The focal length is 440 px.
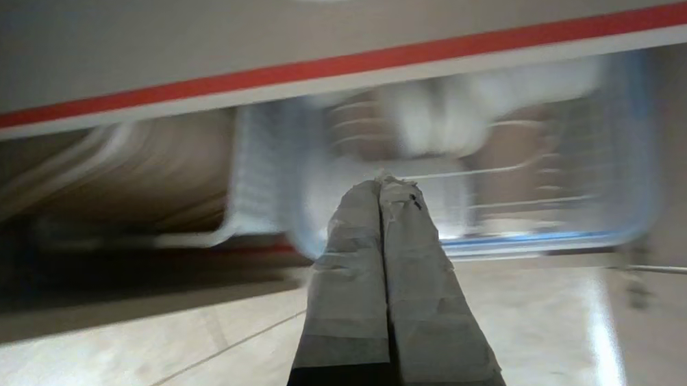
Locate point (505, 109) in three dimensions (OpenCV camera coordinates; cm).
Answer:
(15.5, -7.9, 42.6)

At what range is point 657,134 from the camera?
367 millimetres

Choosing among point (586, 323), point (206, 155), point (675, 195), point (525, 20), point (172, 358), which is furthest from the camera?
point (172, 358)

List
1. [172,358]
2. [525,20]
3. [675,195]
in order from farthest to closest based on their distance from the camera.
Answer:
[172,358]
[675,195]
[525,20]

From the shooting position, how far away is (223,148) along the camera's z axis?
46.6cm

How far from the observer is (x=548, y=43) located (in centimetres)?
18.4

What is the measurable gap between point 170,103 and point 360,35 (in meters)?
0.10

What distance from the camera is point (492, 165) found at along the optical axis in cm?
41.9

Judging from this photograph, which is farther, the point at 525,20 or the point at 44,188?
the point at 44,188

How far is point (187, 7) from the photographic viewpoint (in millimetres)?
240

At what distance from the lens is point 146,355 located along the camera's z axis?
77.8 centimetres

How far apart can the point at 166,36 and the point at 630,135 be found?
1.137 ft

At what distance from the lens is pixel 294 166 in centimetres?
43.8

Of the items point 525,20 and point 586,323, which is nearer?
point 525,20

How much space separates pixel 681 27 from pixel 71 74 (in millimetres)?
294

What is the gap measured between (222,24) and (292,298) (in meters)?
0.56

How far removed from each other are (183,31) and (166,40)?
11 millimetres

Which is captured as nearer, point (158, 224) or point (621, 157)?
point (621, 157)

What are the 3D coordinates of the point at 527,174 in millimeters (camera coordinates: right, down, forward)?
(168, -17, 402)

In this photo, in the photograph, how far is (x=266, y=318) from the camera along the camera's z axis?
28.88 inches

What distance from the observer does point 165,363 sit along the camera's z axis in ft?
2.51

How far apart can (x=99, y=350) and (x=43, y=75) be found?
71.8 centimetres

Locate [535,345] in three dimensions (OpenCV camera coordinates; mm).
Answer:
(278, 222, 625)
